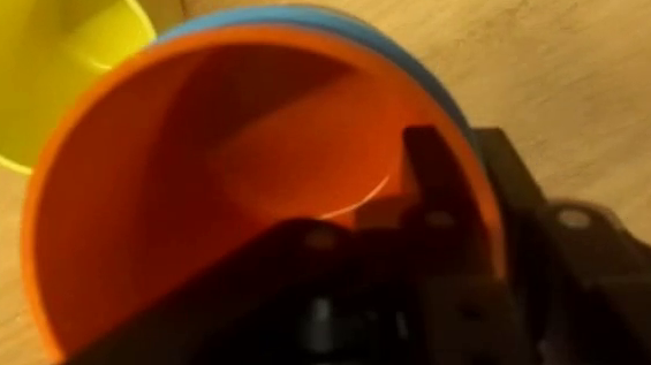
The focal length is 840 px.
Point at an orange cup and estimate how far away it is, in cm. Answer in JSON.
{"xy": [232, 137], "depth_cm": 22.1}
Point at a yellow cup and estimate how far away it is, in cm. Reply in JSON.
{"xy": [47, 14], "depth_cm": 34.6}
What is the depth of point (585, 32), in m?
0.343
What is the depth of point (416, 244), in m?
0.122
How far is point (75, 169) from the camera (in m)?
0.169
